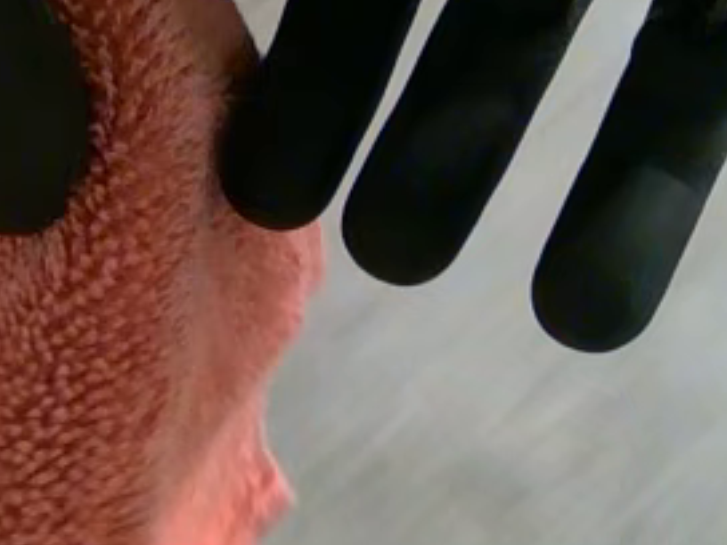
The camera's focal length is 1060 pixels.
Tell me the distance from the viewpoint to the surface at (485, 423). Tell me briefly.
Maybe 56.4cm.
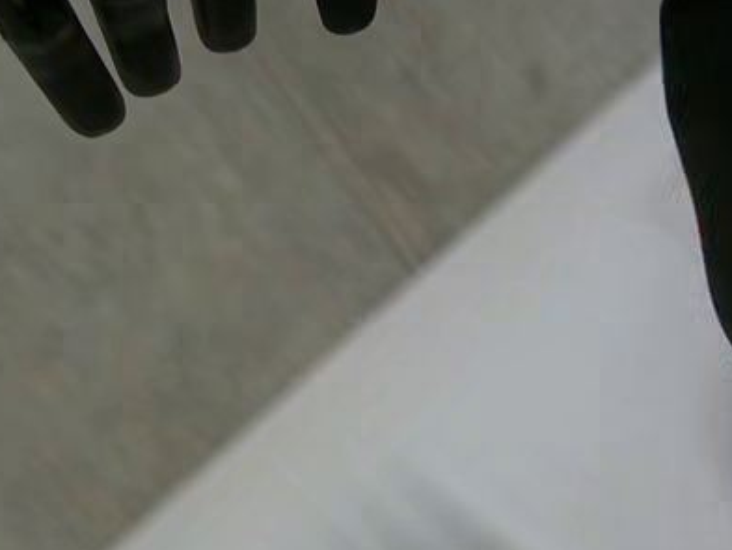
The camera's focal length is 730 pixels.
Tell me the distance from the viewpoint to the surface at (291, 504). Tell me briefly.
Maybe 52.6cm.
